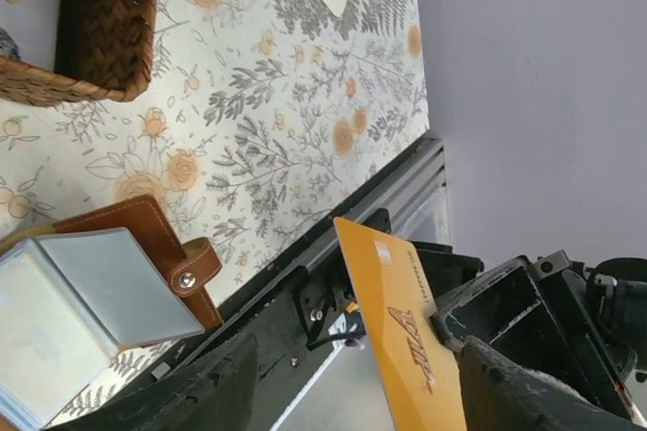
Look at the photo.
Q1. If the yellow card located at 415,360 were shoved straight away from the wallet, which way would it slide in the camera's view, right or left?
A1. right

Q2. If the gripper drifted off the yellow card located at 415,360 and ended up over the wallet, which way did it drift, right or left?
A2. left

Q3. In a list sorted by increasing x-coordinate, would an object exactly at the image centre come after or before the woven basket located at 105,29?
A3. after

Q4. In a top-bottom mirrored copy of this photo, which side shows the woven basket located at 105,29, right or left?
A4. left

Q5. Switching sharp focus from the yellow card located at 415,360 to the wallet, should the focus distance move farther or nearer?
A5. farther

